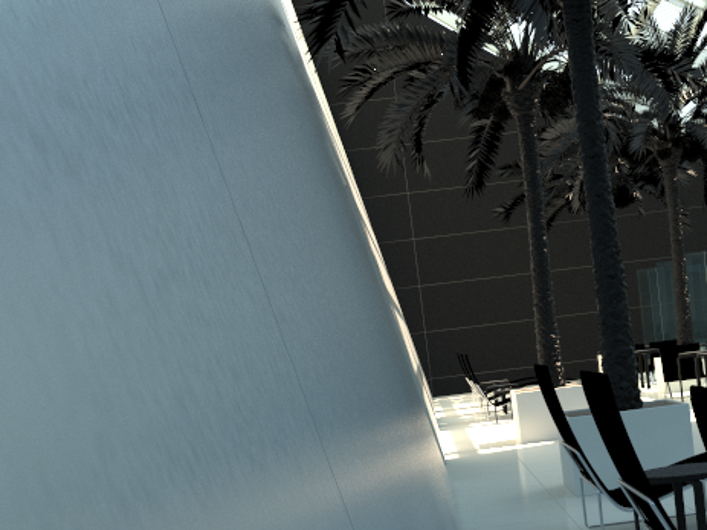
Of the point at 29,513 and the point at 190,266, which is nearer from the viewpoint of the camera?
the point at 29,513

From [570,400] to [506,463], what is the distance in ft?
8.68

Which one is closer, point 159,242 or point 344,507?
point 159,242

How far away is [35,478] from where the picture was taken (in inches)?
23.3

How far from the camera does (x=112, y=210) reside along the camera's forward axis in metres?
1.01

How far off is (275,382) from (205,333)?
0.39 metres

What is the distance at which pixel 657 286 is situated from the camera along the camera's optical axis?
3308cm

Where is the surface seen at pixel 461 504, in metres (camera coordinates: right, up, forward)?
(0.89, -1.99, 11.00)

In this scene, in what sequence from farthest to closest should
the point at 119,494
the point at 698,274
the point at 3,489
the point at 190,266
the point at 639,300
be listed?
the point at 639,300, the point at 698,274, the point at 190,266, the point at 119,494, the point at 3,489

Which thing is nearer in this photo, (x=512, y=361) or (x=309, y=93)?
(x=309, y=93)

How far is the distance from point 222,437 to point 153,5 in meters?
0.89

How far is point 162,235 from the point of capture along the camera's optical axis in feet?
3.89

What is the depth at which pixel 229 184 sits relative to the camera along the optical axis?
1950 mm

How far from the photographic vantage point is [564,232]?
3580 centimetres

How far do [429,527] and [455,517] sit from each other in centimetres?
506

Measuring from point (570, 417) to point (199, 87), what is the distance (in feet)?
29.1

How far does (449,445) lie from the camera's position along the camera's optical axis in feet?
58.6

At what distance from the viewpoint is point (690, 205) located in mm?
35683

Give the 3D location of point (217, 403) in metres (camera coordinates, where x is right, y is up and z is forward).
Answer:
(-0.11, -0.12, 1.13)

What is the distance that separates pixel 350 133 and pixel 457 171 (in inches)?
116

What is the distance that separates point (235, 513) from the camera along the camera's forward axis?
3.35 ft

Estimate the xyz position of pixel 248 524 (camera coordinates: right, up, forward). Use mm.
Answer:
(-84, -205, 1054)

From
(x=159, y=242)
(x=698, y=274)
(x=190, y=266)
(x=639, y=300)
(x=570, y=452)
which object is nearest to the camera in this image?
(x=159, y=242)
